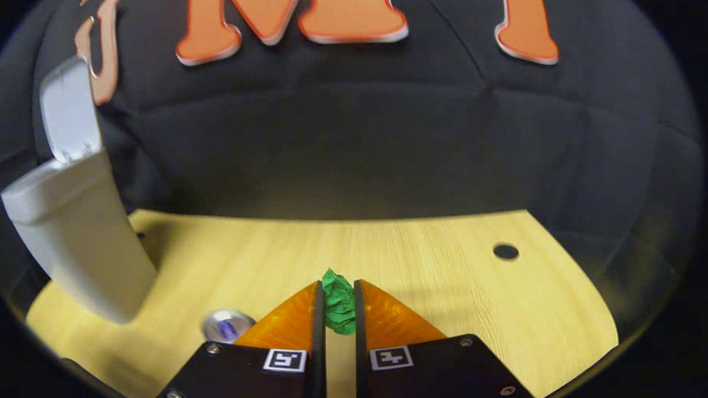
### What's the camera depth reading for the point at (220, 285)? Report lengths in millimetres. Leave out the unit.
361

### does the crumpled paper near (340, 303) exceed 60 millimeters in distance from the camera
Yep.

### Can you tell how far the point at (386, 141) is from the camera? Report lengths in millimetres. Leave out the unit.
393

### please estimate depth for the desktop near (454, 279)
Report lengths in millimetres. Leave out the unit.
370

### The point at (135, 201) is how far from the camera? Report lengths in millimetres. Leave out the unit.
418

